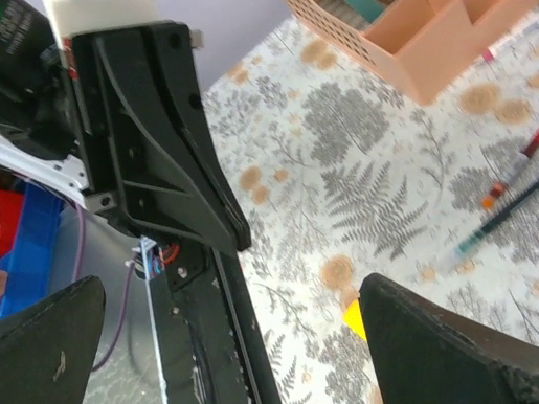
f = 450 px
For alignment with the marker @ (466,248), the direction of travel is right.
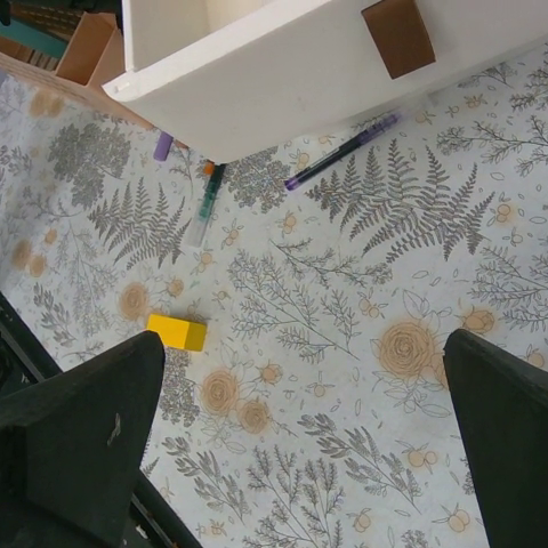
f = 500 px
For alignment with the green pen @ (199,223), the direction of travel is left.
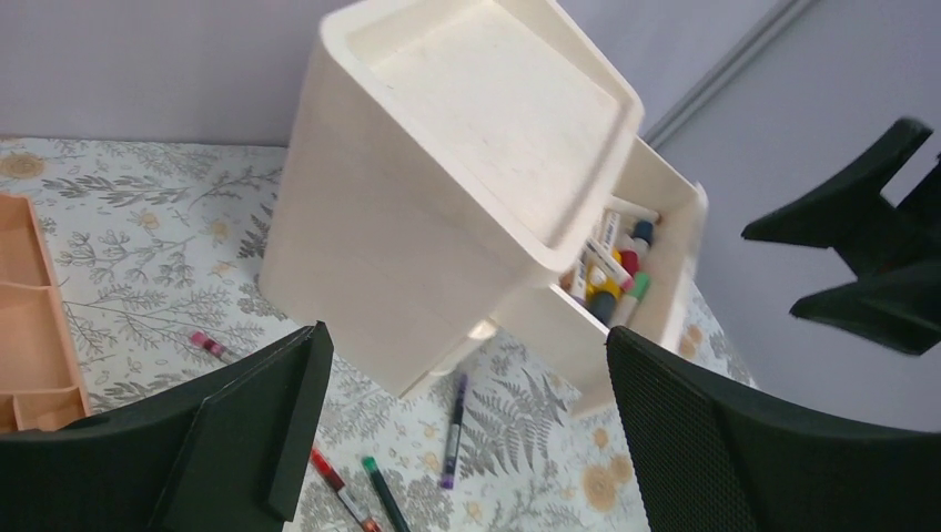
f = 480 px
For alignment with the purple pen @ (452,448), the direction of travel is left.
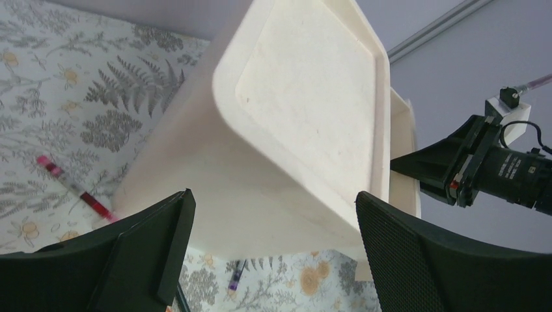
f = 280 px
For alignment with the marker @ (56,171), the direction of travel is left.
